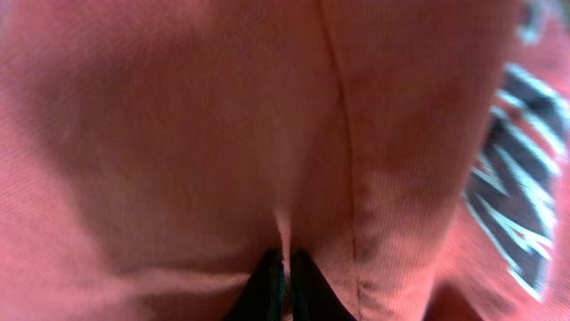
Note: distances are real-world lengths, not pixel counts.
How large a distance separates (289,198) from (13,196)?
0.088 meters

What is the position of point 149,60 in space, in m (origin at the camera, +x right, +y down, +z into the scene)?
(-0.039, -0.029, 0.082)

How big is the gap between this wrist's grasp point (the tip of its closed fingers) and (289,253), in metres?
0.009

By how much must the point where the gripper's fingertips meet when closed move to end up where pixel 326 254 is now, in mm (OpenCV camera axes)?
(15, 0, 10)

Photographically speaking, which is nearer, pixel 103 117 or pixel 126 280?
pixel 103 117

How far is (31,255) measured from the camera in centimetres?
9.9

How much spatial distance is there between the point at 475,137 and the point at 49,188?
14.0 cm

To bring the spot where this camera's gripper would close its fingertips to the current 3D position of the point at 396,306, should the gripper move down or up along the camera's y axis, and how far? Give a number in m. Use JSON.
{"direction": "down", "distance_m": 0.026}

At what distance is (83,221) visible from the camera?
0.097 m

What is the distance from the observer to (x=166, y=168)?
3.64 inches

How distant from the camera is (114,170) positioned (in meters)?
0.092

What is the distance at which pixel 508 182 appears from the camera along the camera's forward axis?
0.105 meters

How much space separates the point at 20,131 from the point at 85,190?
0.079 feet

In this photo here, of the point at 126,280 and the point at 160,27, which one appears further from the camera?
the point at 126,280

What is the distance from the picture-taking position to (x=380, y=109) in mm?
92

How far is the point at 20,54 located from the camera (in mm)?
76

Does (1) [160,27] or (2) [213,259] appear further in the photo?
(2) [213,259]

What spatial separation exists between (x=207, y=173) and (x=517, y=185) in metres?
0.112

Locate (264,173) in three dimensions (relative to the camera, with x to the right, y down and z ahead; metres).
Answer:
(-0.007, 0.004, 0.096)

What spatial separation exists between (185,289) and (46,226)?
0.052m

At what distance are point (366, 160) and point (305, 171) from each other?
2.1 cm

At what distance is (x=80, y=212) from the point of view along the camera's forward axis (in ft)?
0.315

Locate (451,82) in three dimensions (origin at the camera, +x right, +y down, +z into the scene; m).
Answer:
(0.051, -0.024, 0.089)

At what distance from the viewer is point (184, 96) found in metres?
0.086

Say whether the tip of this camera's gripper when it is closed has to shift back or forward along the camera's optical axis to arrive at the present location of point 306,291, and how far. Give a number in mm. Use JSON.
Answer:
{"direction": "back", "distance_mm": 29}
